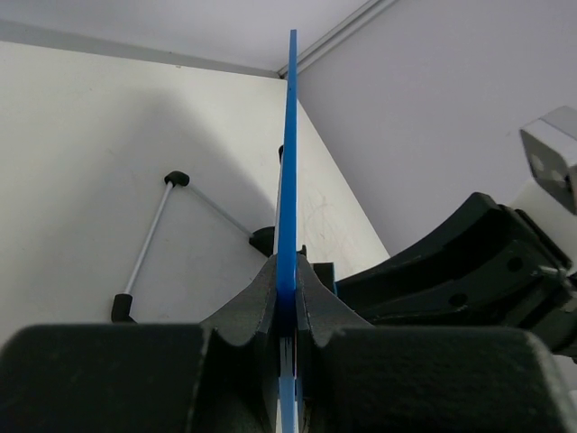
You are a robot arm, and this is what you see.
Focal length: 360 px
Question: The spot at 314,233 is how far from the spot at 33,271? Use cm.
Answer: 37.9 cm

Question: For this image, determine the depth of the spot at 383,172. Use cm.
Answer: 82.6 cm

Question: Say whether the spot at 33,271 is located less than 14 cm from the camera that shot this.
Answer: No

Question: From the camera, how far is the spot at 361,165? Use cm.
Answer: 83.6 cm

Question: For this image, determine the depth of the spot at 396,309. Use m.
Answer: 0.200 m

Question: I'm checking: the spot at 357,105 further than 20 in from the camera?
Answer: Yes

